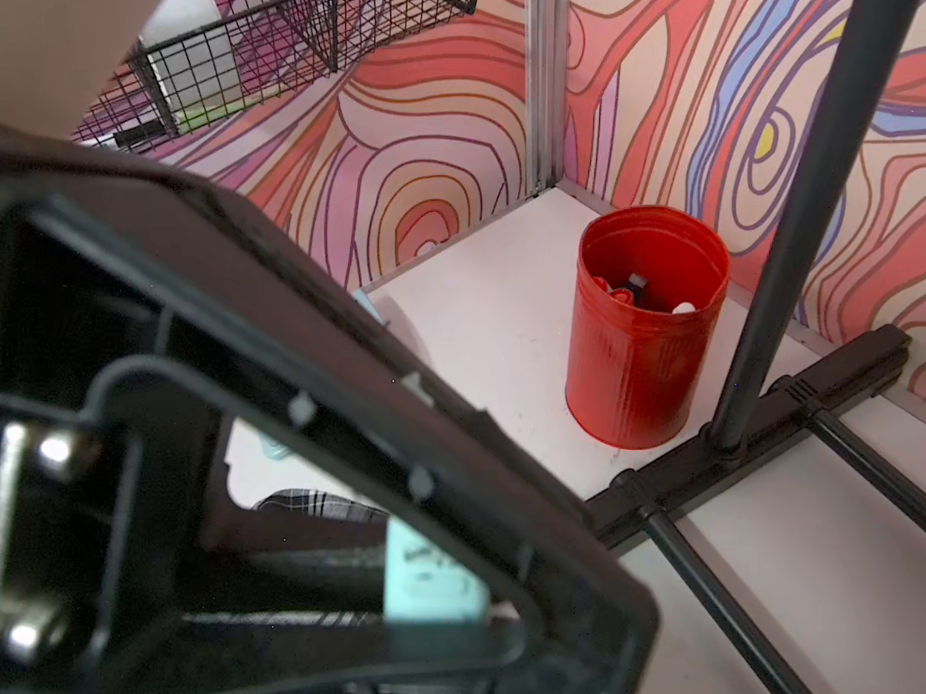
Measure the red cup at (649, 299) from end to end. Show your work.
Physical size ≈ 18.4 cm
Endpoints: (635, 448), (658, 206)
Size in the image = √((658 − 635)² + (448 − 206)²) = 243 px
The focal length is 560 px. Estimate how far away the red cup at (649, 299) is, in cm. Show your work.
Depth = focal length × physical size / size in the image = 560 × 18.4 / 243 = 42.4 cm
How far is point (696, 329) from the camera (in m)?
0.385
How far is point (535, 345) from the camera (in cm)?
55.9
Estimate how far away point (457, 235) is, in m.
0.754
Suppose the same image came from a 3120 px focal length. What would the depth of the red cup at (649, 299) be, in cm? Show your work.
Depth = focal length × physical size / size in the image = 3120 × 18.4 / 243 = 236.2 cm
